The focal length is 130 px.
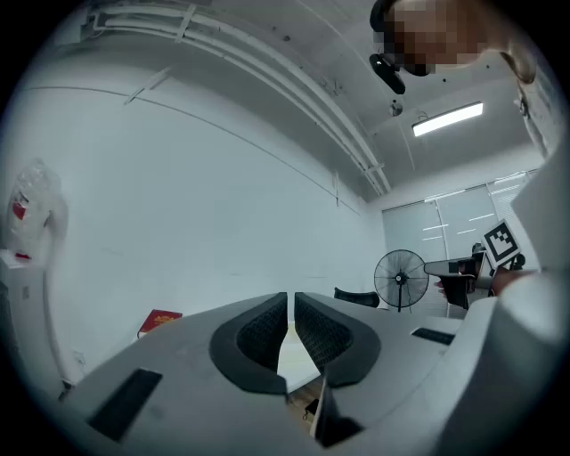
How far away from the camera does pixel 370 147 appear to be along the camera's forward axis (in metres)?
1.707

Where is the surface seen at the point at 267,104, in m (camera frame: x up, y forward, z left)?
(1.531, 1.320, 0.236)

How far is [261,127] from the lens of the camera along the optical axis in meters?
1.178

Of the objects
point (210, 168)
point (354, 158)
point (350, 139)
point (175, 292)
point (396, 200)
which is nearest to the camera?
point (175, 292)

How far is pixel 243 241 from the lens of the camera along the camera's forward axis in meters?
0.876

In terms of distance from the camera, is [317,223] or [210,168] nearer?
[210,168]

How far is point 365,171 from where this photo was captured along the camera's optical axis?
191.8cm

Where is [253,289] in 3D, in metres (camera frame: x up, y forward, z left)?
(-0.423, 0.845, 0.224)

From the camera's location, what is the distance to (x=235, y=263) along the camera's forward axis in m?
0.812

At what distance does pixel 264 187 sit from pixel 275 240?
446 millimetres

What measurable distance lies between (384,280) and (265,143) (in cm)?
220.3

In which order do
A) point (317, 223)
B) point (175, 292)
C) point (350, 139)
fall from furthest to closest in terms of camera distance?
point (350, 139) → point (317, 223) → point (175, 292)

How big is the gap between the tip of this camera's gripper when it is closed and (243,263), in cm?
81.2

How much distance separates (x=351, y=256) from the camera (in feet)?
5.801

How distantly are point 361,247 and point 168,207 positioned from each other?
2425mm

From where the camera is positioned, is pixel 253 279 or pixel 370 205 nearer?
pixel 253 279

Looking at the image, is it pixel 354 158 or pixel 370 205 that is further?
pixel 370 205

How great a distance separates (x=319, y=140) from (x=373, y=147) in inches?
36.37

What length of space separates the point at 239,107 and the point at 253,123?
0.240 m

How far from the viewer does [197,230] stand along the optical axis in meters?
0.706

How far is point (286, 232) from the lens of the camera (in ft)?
3.682

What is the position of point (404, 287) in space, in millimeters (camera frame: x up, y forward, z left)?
(-788, 1339, -1550)

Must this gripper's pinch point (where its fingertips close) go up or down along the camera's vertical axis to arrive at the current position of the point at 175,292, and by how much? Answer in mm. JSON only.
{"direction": "down", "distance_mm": 298}

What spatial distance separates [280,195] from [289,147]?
67.6 cm

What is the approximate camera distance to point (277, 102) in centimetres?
146.0

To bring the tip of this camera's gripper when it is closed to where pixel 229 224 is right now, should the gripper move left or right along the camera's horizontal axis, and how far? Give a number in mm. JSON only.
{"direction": "left", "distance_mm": 382}

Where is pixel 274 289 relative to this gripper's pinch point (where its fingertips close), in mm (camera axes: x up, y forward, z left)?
(-414, 835, 96)
